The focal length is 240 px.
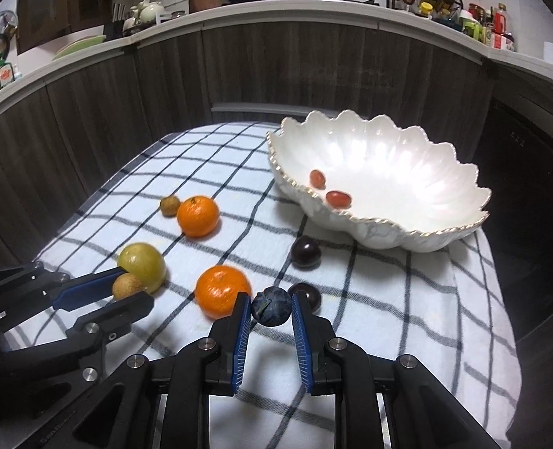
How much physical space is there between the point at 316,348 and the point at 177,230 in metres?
0.224

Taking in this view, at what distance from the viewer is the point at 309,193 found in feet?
0.596

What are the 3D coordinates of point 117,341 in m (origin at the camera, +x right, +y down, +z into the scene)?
(-0.137, 0.100, 0.153)

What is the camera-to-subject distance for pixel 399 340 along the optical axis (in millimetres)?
156

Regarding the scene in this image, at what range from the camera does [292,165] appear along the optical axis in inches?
11.74

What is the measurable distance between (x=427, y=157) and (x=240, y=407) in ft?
1.277

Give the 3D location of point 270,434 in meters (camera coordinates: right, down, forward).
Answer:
(-0.003, 0.137, 0.111)

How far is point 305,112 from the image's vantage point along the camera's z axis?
75.0 centimetres

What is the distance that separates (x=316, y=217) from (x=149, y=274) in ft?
0.506

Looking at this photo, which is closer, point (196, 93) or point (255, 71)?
point (255, 71)

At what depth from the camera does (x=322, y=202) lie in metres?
0.180

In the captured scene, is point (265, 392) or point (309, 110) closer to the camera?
point (265, 392)

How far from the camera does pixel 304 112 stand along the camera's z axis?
750mm

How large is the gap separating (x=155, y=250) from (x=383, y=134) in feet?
1.205

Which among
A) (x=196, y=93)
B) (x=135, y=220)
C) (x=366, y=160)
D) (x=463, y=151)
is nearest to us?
(x=135, y=220)

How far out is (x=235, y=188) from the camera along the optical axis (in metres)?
0.311

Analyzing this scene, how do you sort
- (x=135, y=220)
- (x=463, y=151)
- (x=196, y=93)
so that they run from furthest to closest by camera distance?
1. (x=196, y=93)
2. (x=463, y=151)
3. (x=135, y=220)

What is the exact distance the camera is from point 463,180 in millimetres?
243

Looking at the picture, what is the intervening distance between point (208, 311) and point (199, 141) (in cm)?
35.7

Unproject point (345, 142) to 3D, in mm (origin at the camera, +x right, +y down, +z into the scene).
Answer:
(112, -134, 359)

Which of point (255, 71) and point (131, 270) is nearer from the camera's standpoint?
point (131, 270)

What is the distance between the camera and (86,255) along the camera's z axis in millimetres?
222

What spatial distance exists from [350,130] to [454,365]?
35.4cm
